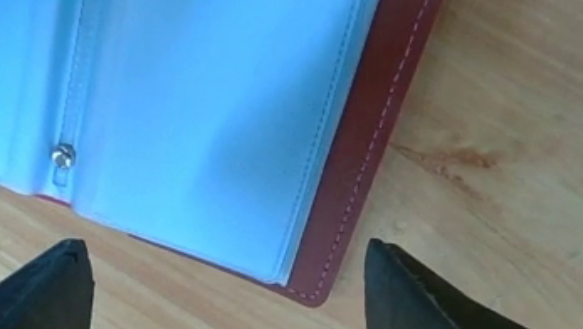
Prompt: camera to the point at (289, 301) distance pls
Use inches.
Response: approx. 7.9 inches

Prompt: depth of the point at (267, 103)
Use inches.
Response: approx. 6.8 inches

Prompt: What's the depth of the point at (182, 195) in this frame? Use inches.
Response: approx. 7.3 inches

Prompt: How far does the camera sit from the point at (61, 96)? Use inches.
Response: approx. 7.3 inches

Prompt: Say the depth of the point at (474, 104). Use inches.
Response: approx. 6.8 inches

